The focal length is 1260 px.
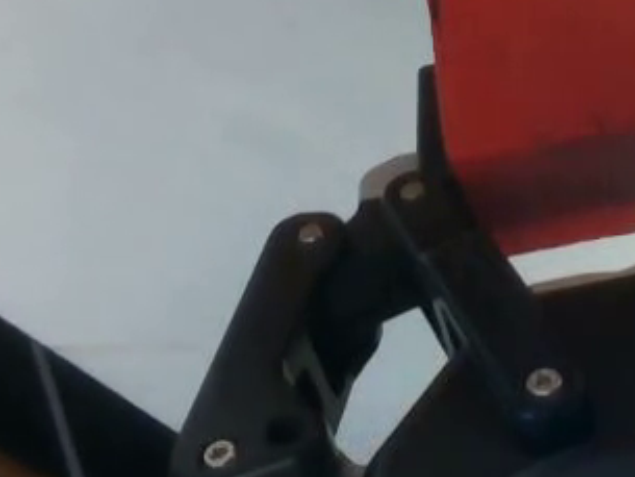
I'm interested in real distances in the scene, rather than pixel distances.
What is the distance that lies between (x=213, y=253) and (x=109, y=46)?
0.15 m

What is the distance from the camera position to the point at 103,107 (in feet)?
1.76

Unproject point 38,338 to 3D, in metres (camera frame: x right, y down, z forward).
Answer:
(-0.153, 0.055, 0.719)

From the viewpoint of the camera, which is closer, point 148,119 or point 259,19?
point 259,19

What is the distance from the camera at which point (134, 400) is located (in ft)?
2.57

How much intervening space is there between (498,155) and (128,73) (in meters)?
0.36

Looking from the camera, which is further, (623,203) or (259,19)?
(259,19)

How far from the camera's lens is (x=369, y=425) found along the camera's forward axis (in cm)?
80.1

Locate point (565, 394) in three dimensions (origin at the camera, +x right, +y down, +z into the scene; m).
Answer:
(0.026, 0.017, 0.132)

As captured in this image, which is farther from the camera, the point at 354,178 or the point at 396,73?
the point at 354,178

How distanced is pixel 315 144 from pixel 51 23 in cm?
11.9

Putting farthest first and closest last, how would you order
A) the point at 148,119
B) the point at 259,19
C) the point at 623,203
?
the point at 148,119 → the point at 259,19 → the point at 623,203

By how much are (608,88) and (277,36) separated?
1.060 ft

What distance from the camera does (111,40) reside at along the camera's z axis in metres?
0.50

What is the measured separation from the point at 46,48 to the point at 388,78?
133mm

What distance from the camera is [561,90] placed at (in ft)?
0.58

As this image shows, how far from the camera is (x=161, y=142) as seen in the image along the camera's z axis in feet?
1.82

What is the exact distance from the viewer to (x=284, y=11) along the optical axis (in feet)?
1.56

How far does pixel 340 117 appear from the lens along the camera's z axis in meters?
0.53

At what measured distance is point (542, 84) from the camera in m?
0.18

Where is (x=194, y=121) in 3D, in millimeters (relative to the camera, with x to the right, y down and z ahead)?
(-51, -49, 539)

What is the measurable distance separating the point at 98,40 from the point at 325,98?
0.297 ft

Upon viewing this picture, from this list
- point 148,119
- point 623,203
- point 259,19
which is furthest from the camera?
point 148,119
